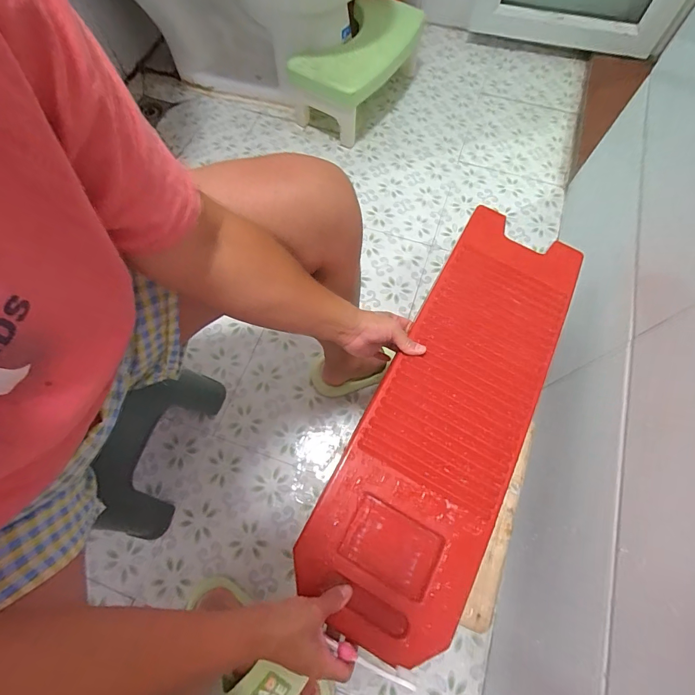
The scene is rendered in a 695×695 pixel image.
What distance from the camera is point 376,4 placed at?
113.9cm

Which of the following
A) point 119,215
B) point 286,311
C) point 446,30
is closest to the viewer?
point 119,215

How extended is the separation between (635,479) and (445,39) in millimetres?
1465

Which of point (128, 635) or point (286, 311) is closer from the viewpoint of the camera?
point (128, 635)

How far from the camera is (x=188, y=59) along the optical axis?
1223 millimetres

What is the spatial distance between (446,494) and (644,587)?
8.36 inches

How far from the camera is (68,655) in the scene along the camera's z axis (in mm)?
260

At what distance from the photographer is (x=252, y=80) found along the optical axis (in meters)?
1.224

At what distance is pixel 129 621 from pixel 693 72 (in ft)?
5.615

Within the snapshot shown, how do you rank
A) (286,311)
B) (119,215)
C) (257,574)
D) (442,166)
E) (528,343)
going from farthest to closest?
1. (442,166)
2. (257,574)
3. (528,343)
4. (286,311)
5. (119,215)

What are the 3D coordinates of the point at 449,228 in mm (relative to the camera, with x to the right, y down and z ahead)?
(260, -305, 973)

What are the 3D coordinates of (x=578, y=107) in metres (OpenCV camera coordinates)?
(0.670, -0.694, 1.104)

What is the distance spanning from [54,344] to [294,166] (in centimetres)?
27.6

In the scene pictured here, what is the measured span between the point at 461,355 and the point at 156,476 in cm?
62.7

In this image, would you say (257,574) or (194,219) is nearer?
(194,219)

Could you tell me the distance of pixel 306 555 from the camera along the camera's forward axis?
0.439m

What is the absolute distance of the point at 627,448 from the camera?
1.582 feet

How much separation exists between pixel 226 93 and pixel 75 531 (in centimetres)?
130.5

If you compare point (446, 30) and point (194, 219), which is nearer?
point (194, 219)

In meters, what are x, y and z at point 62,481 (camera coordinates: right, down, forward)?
(-0.262, 0.123, 0.351)

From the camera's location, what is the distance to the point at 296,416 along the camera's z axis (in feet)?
2.598

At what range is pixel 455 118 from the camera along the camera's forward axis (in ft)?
3.716

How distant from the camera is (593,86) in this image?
48.38 inches
